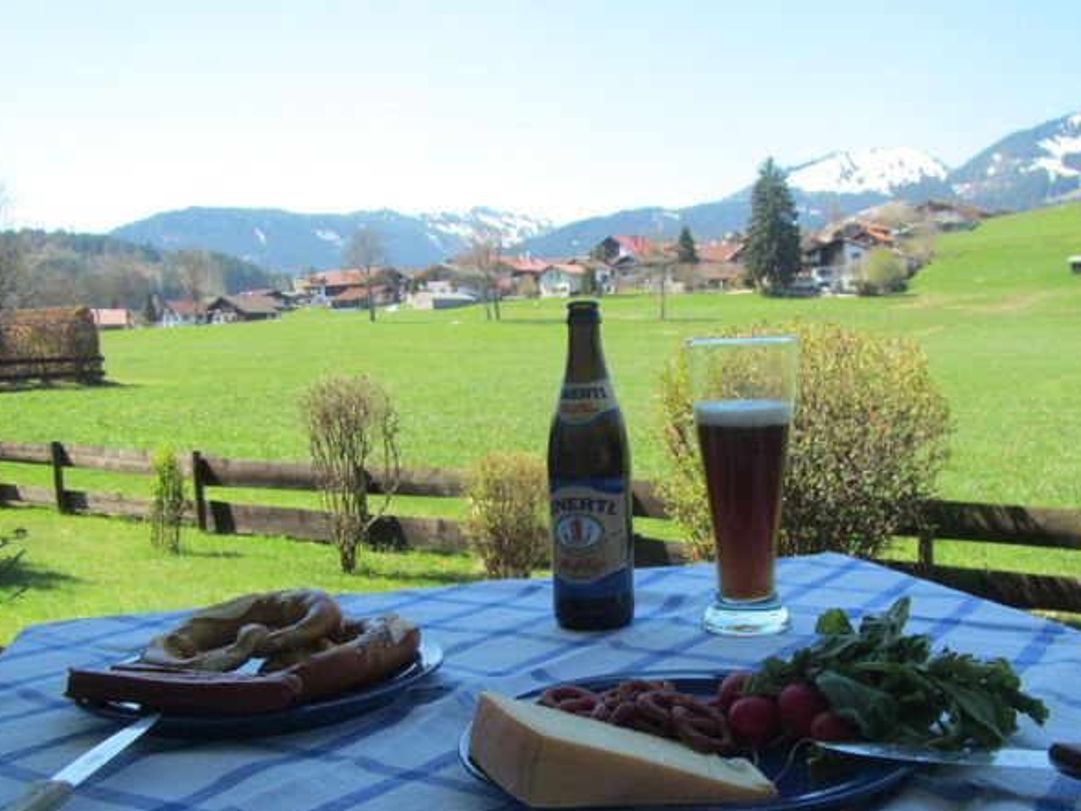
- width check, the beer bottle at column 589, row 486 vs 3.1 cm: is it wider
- yes
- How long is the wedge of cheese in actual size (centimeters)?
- 16.6 cm
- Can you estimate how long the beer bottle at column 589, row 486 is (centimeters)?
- 27.3 cm
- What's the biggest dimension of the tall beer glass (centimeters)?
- 24.9 cm
